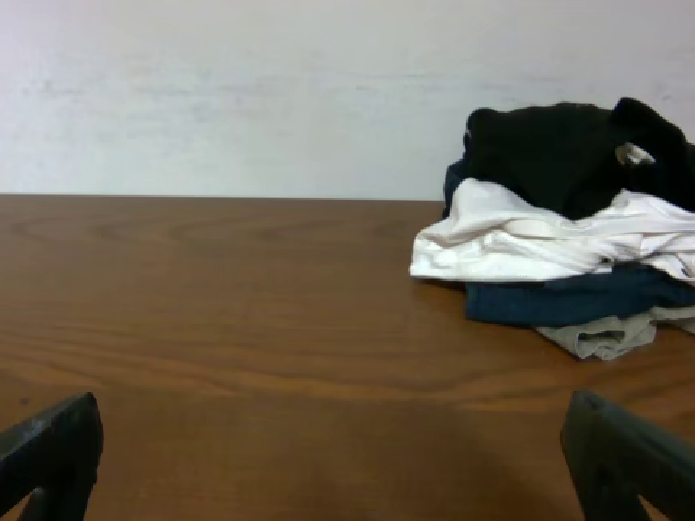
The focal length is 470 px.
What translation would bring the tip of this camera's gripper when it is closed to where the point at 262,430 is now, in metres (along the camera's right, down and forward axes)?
(-0.052, 0.077, 0.212)

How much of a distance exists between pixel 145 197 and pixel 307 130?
253mm

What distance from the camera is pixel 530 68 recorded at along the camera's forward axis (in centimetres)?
53.5

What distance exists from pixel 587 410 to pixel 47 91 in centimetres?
69.8

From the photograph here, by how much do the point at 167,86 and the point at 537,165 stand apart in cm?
44.0

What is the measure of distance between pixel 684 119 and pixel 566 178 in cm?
29.0

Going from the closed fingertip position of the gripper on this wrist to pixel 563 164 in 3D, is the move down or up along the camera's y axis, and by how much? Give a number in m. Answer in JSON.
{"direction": "up", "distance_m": 0.113}

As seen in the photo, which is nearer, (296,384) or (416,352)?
(296,384)

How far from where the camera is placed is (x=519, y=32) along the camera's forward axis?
0.52 metres

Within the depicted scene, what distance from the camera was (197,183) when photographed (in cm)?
63.4

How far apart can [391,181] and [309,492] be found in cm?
42.7

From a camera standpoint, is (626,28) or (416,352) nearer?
(416,352)

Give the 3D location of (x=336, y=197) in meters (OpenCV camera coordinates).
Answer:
(-0.015, -0.085, 0.631)

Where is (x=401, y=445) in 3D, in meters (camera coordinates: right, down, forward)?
(0.034, 0.116, 0.298)

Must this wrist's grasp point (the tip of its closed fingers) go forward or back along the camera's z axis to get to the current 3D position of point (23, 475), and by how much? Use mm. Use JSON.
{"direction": "back", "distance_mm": 24}

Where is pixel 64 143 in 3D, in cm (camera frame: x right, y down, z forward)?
(-38.3, -15.8, 61.6)

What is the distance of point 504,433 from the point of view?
0.31 meters

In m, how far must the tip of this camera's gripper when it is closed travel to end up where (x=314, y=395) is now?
0.25

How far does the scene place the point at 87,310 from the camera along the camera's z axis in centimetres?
41.8

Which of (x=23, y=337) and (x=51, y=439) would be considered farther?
(x=23, y=337)

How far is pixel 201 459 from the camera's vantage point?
287mm

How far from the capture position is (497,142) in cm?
43.8

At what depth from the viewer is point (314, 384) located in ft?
1.13

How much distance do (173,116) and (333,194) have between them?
0.23 meters

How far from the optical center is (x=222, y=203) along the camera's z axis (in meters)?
0.63

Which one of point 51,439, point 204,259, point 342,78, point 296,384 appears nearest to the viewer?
point 51,439

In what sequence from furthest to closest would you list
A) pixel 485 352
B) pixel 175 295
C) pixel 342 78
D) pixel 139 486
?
pixel 342 78 → pixel 175 295 → pixel 485 352 → pixel 139 486
